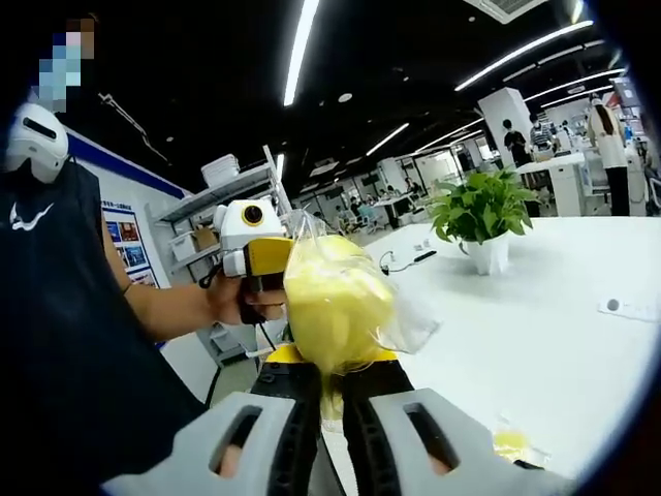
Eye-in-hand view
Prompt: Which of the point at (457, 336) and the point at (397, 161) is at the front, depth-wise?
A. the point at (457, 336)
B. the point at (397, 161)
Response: A.

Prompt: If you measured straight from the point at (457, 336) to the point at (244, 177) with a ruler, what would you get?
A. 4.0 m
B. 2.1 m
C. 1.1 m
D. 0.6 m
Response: B.

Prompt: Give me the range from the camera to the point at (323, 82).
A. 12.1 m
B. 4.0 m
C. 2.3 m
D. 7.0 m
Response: C.

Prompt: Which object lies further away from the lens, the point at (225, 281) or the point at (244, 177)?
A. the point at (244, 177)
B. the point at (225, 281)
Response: A.

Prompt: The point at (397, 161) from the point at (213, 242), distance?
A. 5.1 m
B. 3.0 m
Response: A.

